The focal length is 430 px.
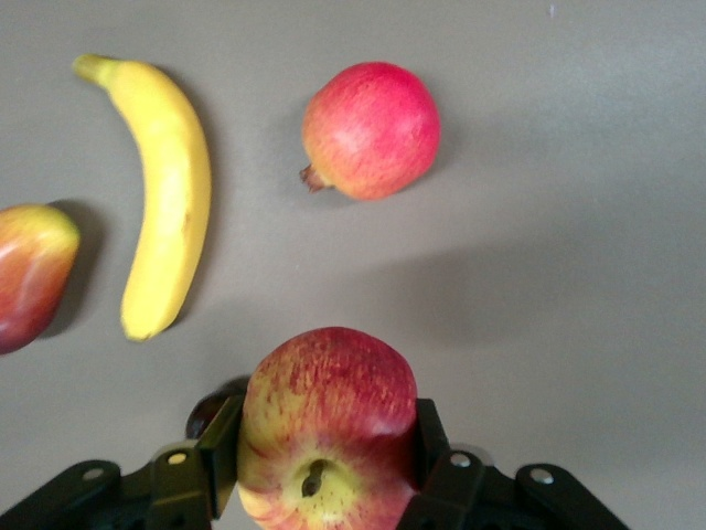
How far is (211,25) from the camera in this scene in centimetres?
27.7

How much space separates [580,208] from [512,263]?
0.191 ft

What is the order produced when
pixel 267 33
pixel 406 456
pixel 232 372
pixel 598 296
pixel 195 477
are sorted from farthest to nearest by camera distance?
pixel 232 372
pixel 598 296
pixel 267 33
pixel 406 456
pixel 195 477

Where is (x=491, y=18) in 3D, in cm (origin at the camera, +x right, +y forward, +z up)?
(8.5, 26.8, 15.9)

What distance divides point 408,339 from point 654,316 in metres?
0.176

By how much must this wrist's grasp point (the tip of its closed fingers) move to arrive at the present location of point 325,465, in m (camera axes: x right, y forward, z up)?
(0.001, -0.030, 0.001)

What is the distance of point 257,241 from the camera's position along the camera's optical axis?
1.004 ft

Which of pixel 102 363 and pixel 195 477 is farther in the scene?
pixel 102 363

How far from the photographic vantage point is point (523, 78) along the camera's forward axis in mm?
274

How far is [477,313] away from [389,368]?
17.9 centimetres

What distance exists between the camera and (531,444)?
33.0 cm

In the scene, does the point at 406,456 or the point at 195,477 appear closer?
the point at 195,477

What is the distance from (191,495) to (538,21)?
0.308 metres

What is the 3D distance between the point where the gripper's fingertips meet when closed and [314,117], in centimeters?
15.8

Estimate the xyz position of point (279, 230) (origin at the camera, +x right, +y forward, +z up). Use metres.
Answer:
(-0.054, 0.303, 0.028)

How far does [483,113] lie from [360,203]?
0.330 feet

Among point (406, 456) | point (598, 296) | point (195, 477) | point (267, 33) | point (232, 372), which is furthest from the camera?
point (232, 372)

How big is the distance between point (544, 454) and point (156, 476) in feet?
1.026

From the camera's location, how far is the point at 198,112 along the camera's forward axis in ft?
0.948

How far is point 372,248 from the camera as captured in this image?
30.3 centimetres

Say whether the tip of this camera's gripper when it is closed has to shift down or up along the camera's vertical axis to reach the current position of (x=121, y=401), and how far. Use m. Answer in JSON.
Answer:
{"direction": "down", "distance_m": 0.043}

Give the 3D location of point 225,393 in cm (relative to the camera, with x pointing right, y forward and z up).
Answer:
(-9.4, 30.5, -8.9)

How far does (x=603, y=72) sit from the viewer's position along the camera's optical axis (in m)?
0.271

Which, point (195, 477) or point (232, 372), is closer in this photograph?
point (195, 477)

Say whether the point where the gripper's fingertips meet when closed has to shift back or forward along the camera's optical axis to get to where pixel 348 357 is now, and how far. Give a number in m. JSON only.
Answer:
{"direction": "back", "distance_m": 0.022}

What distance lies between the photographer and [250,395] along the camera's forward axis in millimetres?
141

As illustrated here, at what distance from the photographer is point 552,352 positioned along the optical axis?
1.026ft
